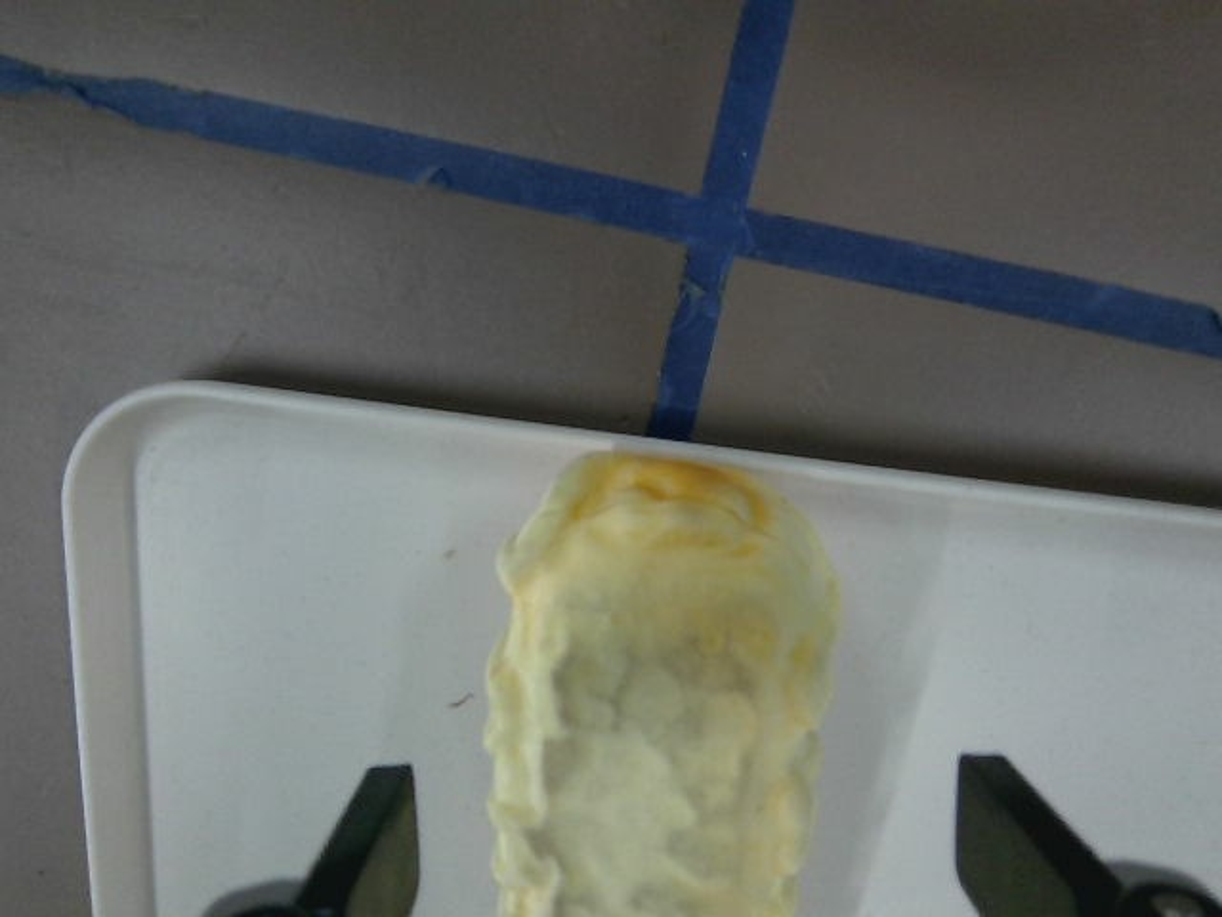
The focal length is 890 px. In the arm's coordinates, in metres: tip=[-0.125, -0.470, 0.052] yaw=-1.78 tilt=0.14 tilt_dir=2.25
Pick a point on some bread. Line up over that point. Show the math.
Bread: pixel (659, 663)
Where the gripper would land: (681, 751)
Gap right in the picture ~ -0.004 m
Gap up in the picture ~ 0.018 m
Picture right, in the arm's axes = (cos(yaw), sin(yaw)) = (cos(-1.78), sin(-1.78)) = (-0.208, -0.978)
Picture up, in the arm's axes = (-sin(yaw), cos(yaw)) = (0.978, -0.208)
Move = gap right * picture right + gap up * picture up = -0.004 * (-0.208, -0.978) + 0.018 * (0.978, -0.208) = (0.018, 0.000) m
Goal = tip + move = (-0.125, -0.470) + (0.018, 0.000) = (-0.107, -0.470) m
Distance to move = sqrt(0.018**2 + 0.000**2) = 0.018 m
Lined up already (within 0.02 m)? 0.018 < 0.02, so yes
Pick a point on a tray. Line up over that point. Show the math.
Tray: pixel (287, 600)
Where the gripper would land: (681, 751)
Gap right in the picture ~ -0.097 m
Gap up in the picture ~ 0.012 m
Picture right, in the arm's axes = (cos(yaw), sin(yaw)) = (cos(-1.78), sin(-1.78)) = (-0.208, -0.978)
Picture up, in the arm's axes = (-sin(yaw), cos(yaw)) = (0.978, -0.208)
Move = gap right * picture right + gap up * picture up = -0.097 * (-0.208, -0.978) + 0.012 * (0.978, -0.208) = (0.032, 0.092) m
Goal = tip + move = (-0.125, -0.470) + (0.032, 0.092) = (-0.093, -0.378) m
Distance to move = sqrt(0.032**2 + 0.092**2) = 0.097 m
Lined up already (within 0.02 m)? 0.097 >= 0.02, so no
